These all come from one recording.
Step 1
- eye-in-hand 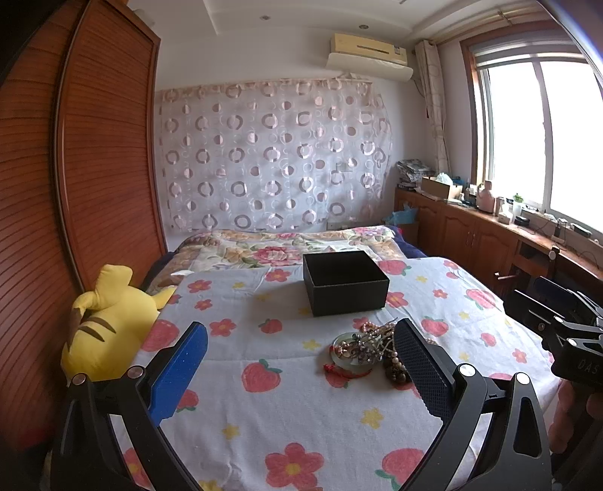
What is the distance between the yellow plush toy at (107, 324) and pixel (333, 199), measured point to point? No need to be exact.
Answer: Around 2.1 m
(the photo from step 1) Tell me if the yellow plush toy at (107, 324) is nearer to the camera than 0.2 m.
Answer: No
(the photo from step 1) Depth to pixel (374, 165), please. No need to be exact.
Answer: Around 2.1 m
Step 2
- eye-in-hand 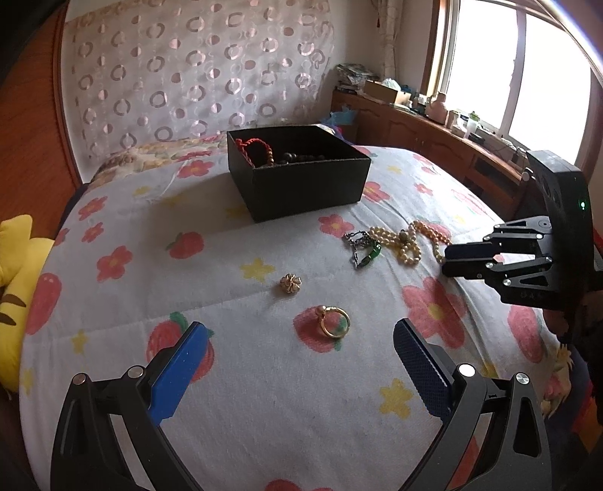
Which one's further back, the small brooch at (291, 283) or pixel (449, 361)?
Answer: The small brooch at (291, 283)
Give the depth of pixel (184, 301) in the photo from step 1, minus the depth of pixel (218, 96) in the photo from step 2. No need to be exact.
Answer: -1.1 m
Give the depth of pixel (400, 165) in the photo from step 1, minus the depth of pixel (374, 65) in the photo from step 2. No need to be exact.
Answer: 0.5 m
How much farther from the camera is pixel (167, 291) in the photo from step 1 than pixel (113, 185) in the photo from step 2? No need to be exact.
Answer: 0.4 m
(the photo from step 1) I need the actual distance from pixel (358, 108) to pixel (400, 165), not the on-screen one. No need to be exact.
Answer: Around 0.7 m
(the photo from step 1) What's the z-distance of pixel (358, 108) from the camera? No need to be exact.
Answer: Around 1.9 m
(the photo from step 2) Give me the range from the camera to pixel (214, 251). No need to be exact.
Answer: Around 0.2 m
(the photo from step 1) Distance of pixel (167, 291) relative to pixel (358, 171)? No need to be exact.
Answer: Around 2.0 m
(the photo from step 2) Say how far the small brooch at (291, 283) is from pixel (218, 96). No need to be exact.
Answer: Around 2.0 m
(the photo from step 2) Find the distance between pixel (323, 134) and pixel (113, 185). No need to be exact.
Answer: Around 0.3 m
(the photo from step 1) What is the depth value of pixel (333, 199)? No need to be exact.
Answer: Around 2.2 m
